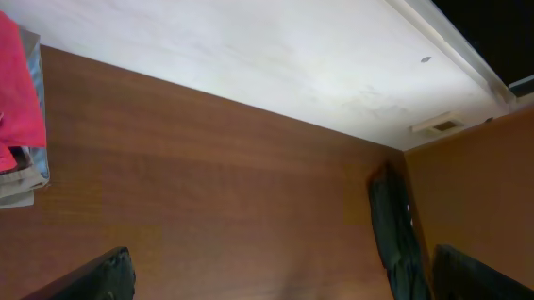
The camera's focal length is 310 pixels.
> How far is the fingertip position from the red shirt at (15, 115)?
373 millimetres.
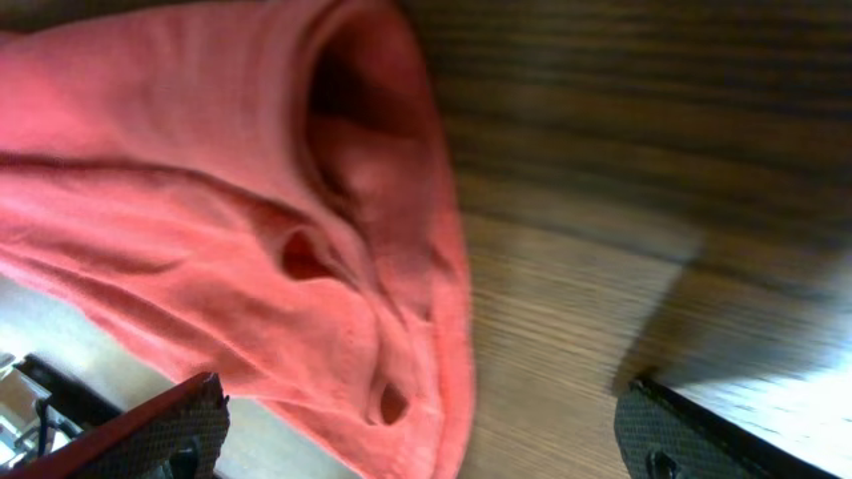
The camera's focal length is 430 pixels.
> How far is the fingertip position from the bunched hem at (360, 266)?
33 millimetres.
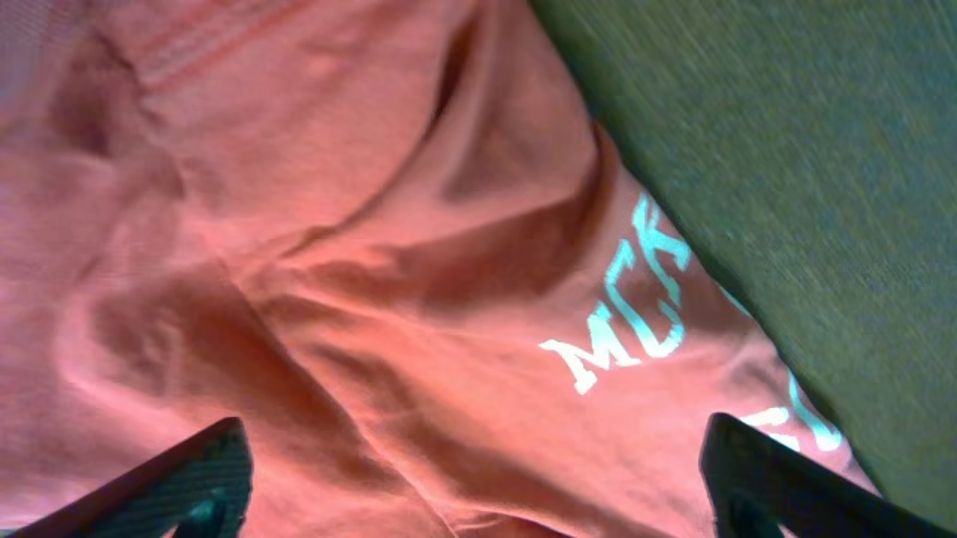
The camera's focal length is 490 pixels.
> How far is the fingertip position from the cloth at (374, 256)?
80 millimetres.
